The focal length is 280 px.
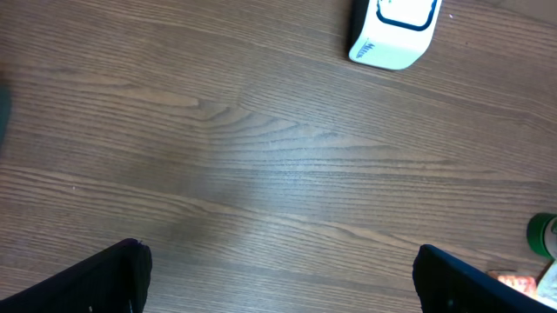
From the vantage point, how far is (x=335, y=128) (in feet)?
1.26

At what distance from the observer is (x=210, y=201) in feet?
1.15

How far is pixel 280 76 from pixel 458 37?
282mm

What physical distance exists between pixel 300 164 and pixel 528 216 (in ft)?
1.20

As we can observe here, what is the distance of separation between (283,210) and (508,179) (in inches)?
13.79

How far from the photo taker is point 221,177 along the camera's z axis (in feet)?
1.16

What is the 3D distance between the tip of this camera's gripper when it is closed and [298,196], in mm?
277

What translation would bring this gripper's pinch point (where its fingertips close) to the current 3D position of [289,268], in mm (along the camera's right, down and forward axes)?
(14, 109, 269)

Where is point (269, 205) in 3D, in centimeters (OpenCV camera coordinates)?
(-1.3, 6.2, 36.3)

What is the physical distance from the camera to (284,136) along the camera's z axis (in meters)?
0.37

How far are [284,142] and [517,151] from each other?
36.5cm

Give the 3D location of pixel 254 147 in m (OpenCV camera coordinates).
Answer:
(-0.032, -0.013, 0.363)

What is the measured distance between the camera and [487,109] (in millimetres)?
425

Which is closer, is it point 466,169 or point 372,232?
point 372,232

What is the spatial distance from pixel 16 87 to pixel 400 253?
52.2 centimetres

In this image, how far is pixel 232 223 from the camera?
1.163 feet

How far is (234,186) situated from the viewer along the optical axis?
0.36 meters

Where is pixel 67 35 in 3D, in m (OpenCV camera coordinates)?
(-0.253, -0.146, 0.333)

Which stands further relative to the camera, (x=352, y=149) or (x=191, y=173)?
(x=352, y=149)

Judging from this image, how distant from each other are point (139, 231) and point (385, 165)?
0.33 m

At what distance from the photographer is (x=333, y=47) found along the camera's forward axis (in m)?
0.39

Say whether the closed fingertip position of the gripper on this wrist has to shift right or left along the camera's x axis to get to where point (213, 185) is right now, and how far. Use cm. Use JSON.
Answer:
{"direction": "left", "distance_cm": 8.1}

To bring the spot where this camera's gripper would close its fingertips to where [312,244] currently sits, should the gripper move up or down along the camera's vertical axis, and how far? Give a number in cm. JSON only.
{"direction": "down", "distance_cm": 8.1}

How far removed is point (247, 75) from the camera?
0.37 m
